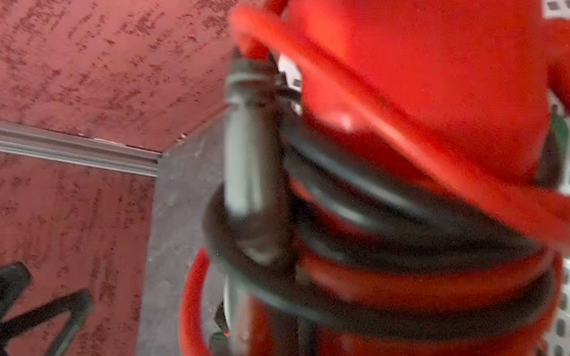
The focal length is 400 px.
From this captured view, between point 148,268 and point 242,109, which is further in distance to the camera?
point 148,268

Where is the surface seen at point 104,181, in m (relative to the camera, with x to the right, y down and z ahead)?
(-0.311, -0.005, 0.848)

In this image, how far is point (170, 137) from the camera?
2.722 ft

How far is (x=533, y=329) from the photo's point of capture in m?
0.058

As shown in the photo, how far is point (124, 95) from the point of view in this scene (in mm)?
686

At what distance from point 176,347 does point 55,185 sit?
34.3cm

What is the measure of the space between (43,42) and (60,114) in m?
0.194

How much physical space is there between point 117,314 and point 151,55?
43.4cm

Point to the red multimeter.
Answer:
(416, 56)

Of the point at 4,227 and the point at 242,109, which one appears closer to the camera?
the point at 242,109

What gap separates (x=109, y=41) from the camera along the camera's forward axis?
562 millimetres

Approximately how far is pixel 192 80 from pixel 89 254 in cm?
34.5

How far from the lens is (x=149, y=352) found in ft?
2.345

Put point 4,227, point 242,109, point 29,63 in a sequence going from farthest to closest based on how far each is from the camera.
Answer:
1. point 4,227
2. point 29,63
3. point 242,109

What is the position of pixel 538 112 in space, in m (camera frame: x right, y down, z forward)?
(0.038, -0.009, 0.052)

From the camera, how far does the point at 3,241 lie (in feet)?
2.436

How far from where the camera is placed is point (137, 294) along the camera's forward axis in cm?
84.0

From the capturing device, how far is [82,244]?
2.636 feet
